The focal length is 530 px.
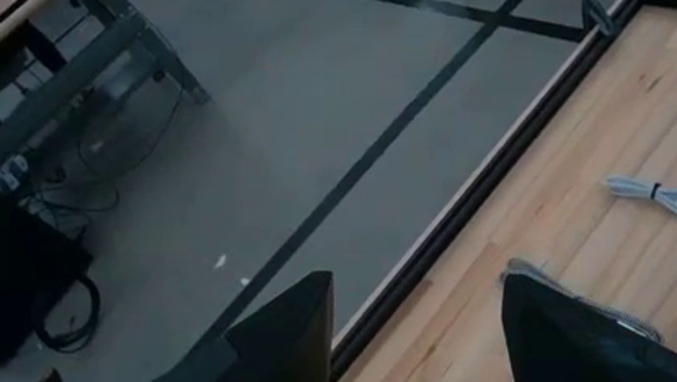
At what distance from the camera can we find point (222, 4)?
348.4 centimetres

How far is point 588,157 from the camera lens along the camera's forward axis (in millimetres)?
605

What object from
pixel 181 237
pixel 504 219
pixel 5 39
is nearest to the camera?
pixel 504 219

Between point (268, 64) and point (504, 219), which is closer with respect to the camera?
point (504, 219)

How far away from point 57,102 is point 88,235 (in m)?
0.62

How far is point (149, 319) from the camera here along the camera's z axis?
205.4cm

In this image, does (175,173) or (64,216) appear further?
(64,216)

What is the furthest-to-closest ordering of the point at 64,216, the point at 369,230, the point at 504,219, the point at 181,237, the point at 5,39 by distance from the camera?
the point at 64,216 → the point at 5,39 → the point at 181,237 → the point at 369,230 → the point at 504,219

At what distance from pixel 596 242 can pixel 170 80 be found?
9.764 feet

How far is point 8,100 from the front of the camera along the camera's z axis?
110.56 inches

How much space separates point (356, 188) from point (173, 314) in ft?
2.73

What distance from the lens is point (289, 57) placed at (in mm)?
2738

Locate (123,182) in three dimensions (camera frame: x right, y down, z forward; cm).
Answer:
(-107.1, -4.2, 272.9)

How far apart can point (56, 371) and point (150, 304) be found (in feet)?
1.50

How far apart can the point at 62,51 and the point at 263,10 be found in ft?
3.60

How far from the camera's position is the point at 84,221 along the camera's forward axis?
8.772ft

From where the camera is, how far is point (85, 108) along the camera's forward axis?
285.8 centimetres

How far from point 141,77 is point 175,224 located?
1013 mm

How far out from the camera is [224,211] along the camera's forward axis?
7.337ft

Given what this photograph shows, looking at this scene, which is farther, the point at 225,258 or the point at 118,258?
the point at 118,258

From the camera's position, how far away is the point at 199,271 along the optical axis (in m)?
2.08

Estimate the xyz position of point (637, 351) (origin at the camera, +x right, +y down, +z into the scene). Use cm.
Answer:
(4.1, 2.2, 6.8)

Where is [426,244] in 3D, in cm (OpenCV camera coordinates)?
(10.5, 6.3, 62.1)
